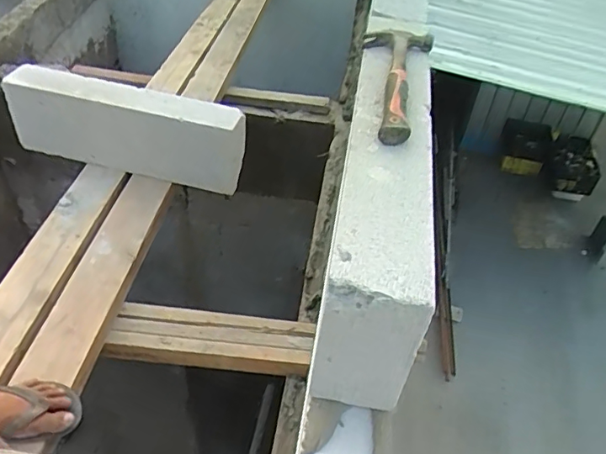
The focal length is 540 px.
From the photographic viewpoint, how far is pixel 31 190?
2.165m

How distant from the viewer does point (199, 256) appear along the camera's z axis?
2.339m

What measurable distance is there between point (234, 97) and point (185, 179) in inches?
21.17

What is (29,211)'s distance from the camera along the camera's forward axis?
7.160 feet

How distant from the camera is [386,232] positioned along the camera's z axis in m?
0.536

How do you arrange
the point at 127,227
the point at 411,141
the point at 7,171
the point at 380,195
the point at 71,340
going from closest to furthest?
1. the point at 380,195
2. the point at 411,141
3. the point at 71,340
4. the point at 127,227
5. the point at 7,171

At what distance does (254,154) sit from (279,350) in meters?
0.935

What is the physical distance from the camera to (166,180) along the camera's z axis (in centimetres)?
133.3

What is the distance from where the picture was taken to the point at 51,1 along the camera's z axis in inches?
86.45

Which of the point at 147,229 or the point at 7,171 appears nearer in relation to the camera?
the point at 147,229

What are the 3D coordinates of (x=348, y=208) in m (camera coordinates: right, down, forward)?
(0.048, -0.019, 0.558)

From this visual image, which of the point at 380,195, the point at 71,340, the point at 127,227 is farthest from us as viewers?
the point at 127,227

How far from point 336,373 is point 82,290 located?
753mm

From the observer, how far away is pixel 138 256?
1190 millimetres

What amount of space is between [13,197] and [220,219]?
83.1 cm

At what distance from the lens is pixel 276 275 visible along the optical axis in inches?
91.18

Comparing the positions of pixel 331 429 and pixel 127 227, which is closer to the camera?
pixel 331 429

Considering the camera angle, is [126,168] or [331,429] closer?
[331,429]

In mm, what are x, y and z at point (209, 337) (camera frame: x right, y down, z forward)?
(-189, 223, 1084)

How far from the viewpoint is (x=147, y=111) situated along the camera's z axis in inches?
49.06

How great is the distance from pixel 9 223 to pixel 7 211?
54mm

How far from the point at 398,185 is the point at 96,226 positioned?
861 mm

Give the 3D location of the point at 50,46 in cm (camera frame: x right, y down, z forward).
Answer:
(-107.1, -76.4, 227.9)
